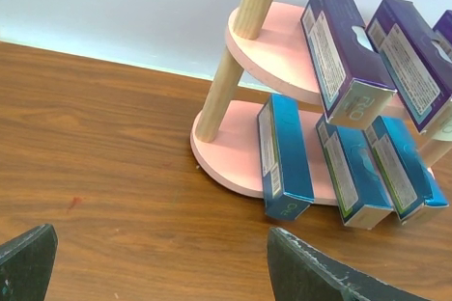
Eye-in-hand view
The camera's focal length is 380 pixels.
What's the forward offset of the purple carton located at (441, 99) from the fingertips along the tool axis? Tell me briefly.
Around 19.0 cm to go.
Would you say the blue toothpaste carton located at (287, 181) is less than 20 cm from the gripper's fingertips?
No
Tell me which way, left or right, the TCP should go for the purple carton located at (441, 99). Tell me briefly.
Right, that's it.
